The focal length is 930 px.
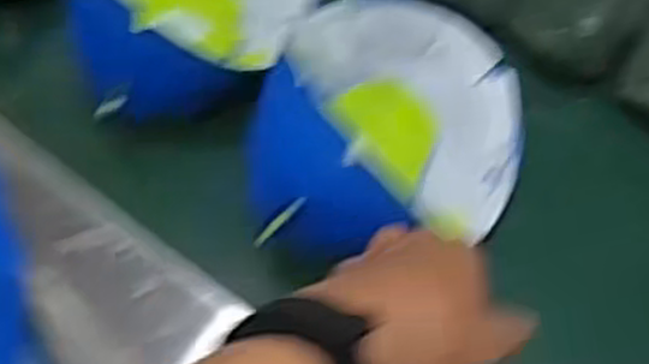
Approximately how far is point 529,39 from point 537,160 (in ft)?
0.311

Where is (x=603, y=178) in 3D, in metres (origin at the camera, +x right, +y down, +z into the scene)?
(0.208, -0.003, 0.683)

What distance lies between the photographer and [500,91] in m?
0.664

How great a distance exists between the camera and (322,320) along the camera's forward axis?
1.146ft

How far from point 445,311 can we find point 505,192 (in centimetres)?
22.8

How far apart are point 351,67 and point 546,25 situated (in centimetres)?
14.5

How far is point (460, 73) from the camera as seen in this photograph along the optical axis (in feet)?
2.191

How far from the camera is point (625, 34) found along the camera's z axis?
0.648m

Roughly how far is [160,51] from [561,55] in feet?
0.912

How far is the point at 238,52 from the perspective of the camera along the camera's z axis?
0.664 meters

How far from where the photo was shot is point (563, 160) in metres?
0.687

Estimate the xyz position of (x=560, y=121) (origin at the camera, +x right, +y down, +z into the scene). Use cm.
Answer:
(17.5, -4.5, 67.7)

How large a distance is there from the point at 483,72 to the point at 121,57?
0.834 feet

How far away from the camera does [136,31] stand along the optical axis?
0.613 meters

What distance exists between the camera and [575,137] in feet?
2.223

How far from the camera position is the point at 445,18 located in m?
0.667

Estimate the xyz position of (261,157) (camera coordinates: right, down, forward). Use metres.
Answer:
(-0.037, -0.015, 0.554)
